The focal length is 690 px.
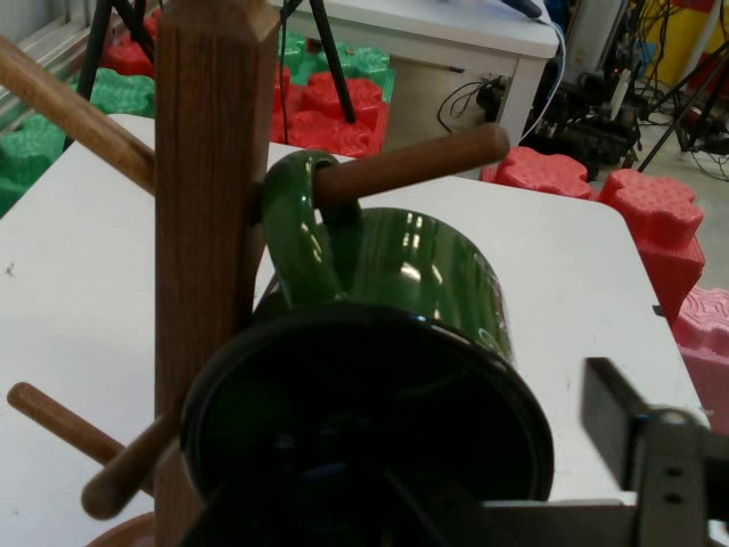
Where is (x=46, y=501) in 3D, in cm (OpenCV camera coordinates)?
(-18.3, 13.2, 40.0)

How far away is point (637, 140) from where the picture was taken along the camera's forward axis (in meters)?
2.109

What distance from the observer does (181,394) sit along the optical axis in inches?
7.89

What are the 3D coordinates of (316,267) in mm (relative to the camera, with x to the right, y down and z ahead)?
(-11, -1, 152)

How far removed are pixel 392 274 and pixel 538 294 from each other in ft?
1.637

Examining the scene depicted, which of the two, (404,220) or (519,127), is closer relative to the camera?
(404,220)

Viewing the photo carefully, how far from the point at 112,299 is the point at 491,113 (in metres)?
1.846

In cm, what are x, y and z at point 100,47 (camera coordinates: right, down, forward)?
(-31.1, -26.6, 81.9)

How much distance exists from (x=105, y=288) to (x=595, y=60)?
186.1 centimetres

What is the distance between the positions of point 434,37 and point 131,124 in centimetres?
65.7

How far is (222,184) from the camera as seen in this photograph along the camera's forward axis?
0.160 meters

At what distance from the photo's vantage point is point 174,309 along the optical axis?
0.184 metres

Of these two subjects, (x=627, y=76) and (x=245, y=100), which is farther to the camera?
(x=627, y=76)

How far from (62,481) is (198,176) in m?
0.324

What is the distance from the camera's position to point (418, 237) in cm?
17.8

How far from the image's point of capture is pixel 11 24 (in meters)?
0.914

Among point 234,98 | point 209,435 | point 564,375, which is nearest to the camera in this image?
point 234,98

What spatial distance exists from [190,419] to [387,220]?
2.78 inches

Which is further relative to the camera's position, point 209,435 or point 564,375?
point 564,375

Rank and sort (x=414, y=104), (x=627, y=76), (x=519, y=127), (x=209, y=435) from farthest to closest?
(x=414, y=104) → (x=627, y=76) → (x=519, y=127) → (x=209, y=435)

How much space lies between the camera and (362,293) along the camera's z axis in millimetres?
154

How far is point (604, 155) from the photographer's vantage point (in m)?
2.055

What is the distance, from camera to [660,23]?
2.786m
